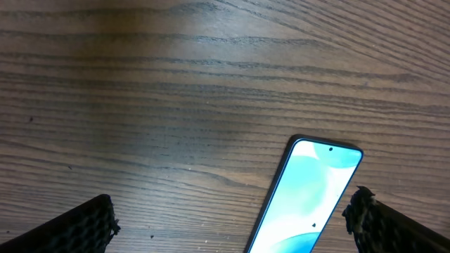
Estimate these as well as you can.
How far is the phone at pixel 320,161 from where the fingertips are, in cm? 13.9
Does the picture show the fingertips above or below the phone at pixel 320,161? below
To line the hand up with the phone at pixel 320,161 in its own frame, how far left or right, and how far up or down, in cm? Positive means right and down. [8.6, 4.5]
